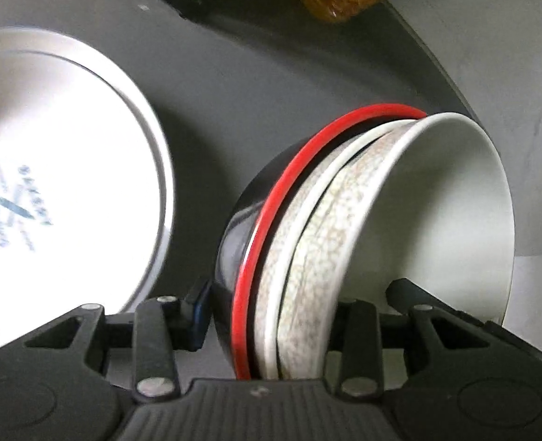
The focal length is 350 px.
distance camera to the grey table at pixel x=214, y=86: 11 inches
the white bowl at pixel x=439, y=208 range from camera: 6 inches
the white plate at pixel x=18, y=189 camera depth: 7 inches
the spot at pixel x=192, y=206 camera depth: 10 inches
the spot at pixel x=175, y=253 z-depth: 10 inches
